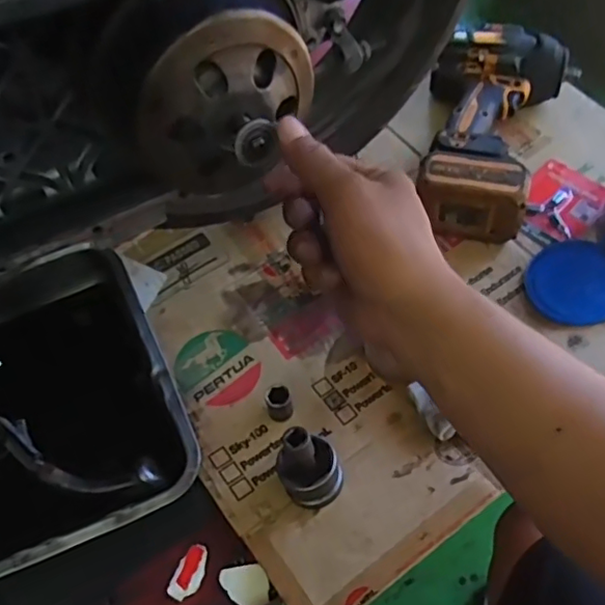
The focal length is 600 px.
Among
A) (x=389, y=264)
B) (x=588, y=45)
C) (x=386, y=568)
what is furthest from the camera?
(x=588, y=45)

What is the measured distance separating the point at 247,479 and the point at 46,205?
0.908ft

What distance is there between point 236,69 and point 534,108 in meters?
0.519

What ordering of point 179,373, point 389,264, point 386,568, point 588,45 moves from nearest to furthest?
point 389,264 < point 386,568 < point 179,373 < point 588,45

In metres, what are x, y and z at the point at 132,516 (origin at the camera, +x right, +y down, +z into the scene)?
(-0.141, 0.179, 0.495)

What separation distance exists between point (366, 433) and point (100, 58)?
36.3 centimetres

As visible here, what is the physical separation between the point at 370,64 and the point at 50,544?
1.715 ft

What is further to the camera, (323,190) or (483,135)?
(483,135)

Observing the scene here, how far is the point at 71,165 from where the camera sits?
0.459 metres

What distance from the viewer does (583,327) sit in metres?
0.579

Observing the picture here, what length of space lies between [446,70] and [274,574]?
58.9cm

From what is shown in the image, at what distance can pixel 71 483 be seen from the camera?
1.716ft

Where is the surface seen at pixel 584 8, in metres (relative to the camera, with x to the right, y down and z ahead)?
(0.673, -0.687, 1.488)

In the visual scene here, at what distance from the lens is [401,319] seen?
0.327 meters

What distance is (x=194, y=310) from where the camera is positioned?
25.24 inches

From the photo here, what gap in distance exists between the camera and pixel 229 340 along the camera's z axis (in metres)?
0.618

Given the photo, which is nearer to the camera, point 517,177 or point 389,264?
point 389,264

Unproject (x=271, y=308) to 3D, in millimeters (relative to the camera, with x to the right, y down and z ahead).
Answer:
(-31, 9, 637)

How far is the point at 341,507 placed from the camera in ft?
1.665

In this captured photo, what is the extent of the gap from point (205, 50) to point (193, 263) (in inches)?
13.67

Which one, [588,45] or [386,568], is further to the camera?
[588,45]

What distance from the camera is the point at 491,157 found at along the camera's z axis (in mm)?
627

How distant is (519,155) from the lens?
724 mm
